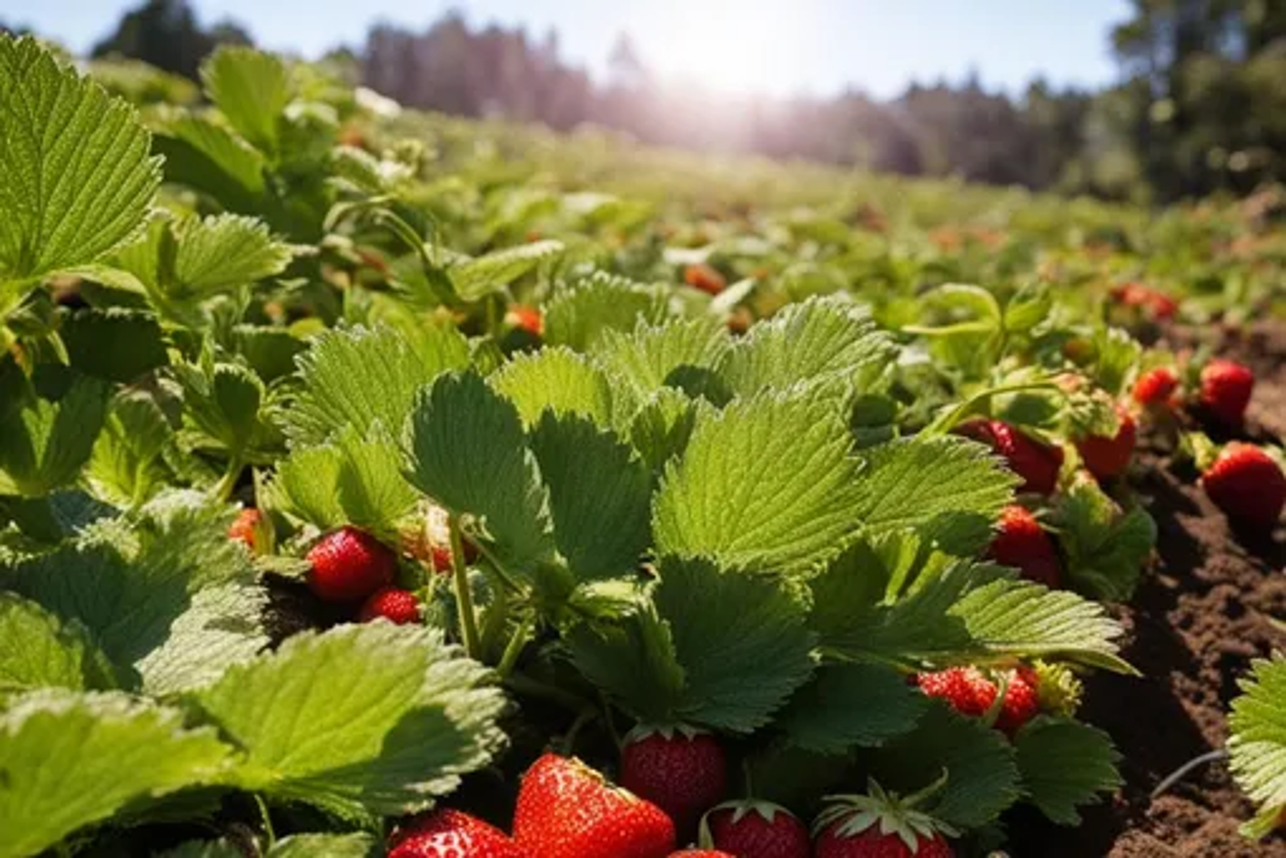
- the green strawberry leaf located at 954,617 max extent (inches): 3.3
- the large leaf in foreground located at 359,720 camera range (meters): 0.499
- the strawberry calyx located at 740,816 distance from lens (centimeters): 56.6
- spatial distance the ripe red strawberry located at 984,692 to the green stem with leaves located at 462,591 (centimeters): 17.0
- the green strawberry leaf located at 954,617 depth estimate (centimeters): 58.2
